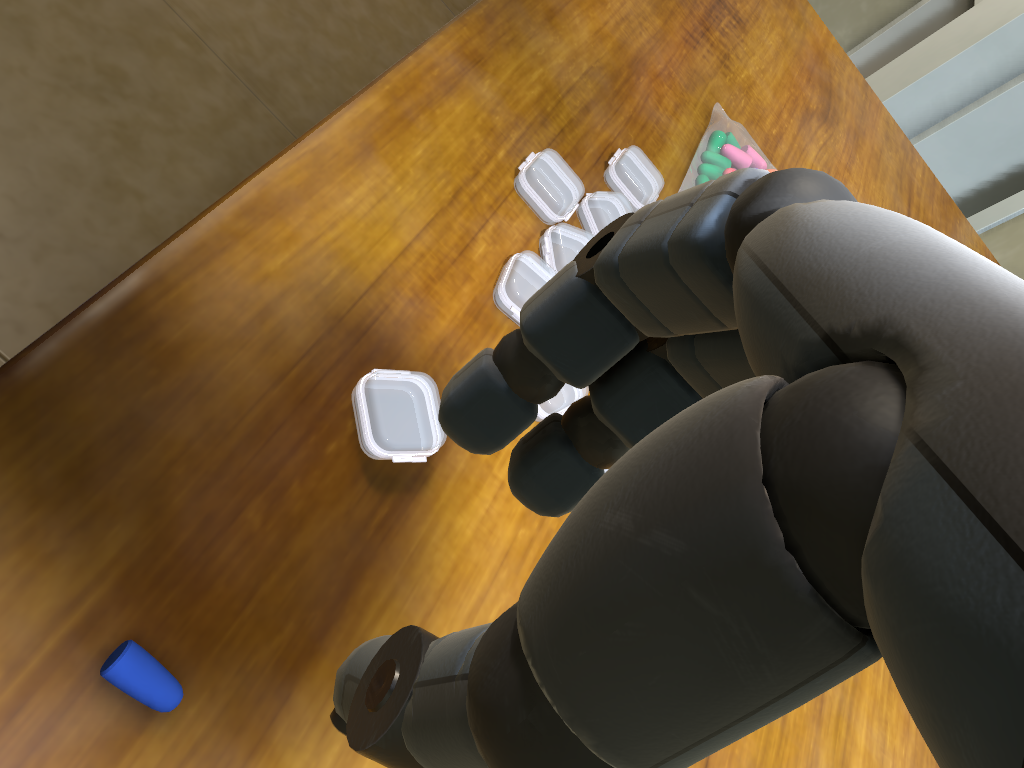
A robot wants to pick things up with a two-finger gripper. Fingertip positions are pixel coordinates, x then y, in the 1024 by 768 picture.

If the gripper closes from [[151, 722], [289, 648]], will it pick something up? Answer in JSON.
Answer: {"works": false, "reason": "slips"}

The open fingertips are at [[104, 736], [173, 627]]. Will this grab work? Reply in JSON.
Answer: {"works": true}

